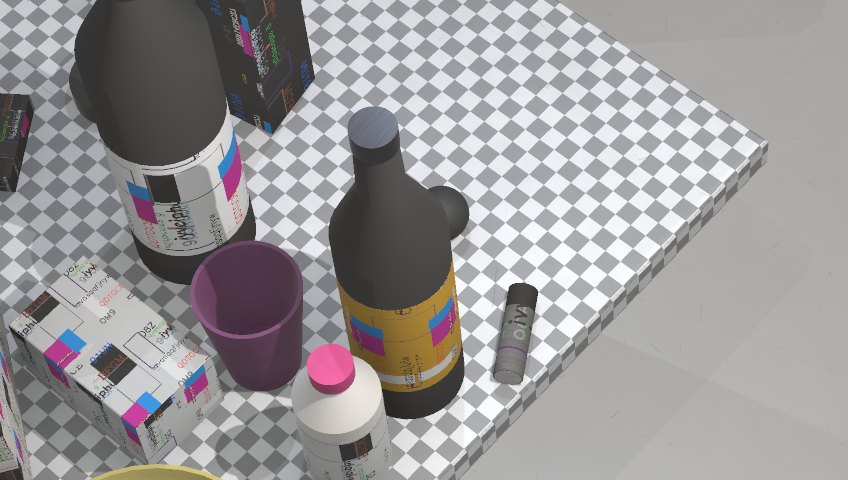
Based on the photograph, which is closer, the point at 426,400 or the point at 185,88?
the point at 185,88

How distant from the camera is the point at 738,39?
9.445 ft

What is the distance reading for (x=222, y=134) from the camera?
163.5cm

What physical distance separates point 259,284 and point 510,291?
175 millimetres

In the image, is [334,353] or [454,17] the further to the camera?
[454,17]

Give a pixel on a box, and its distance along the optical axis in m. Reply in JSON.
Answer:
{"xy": [117, 362], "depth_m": 1.646}

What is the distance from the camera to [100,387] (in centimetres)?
163.7

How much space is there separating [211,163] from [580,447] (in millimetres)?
1059

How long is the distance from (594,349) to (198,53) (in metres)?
1.19

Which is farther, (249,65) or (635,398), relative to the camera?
(635,398)

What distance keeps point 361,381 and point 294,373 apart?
13.4 centimetres

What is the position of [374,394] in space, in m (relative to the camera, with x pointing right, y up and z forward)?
(-0.032, -0.100, 1.585)

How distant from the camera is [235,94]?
70.58 inches

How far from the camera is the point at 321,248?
175.8 centimetres

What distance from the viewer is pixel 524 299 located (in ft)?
5.58

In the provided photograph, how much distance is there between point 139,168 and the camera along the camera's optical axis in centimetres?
162.3

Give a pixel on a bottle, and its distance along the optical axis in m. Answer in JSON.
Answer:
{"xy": [396, 274], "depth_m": 1.520}

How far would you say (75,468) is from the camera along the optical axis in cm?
167.9

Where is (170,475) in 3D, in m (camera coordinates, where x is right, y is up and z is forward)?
(-0.166, -0.155, 1.611)
